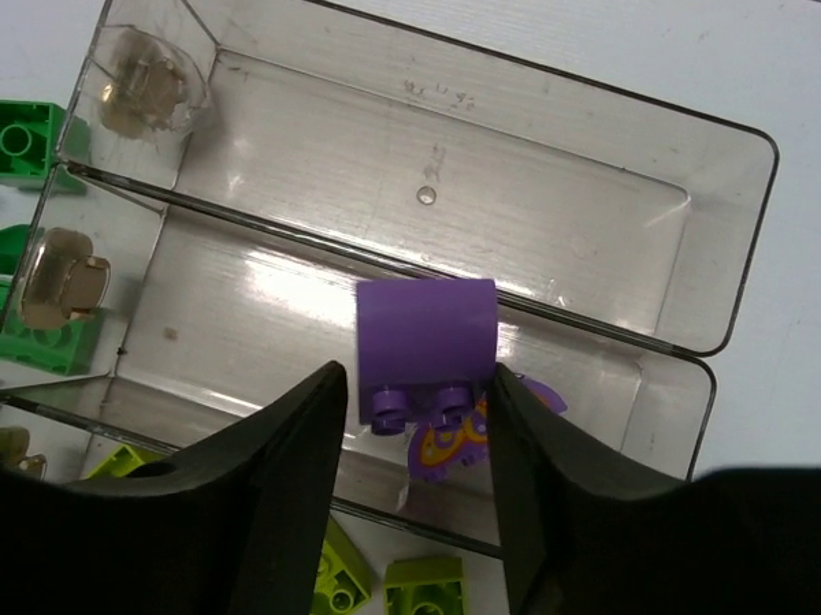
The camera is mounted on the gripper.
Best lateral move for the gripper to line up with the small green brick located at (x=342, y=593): left.
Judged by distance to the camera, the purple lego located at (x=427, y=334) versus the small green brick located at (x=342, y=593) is closer.
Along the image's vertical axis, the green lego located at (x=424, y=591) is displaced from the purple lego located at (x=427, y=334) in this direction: down.
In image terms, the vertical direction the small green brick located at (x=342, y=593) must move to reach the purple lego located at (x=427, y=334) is up.
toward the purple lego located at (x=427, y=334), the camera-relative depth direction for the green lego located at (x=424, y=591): closer
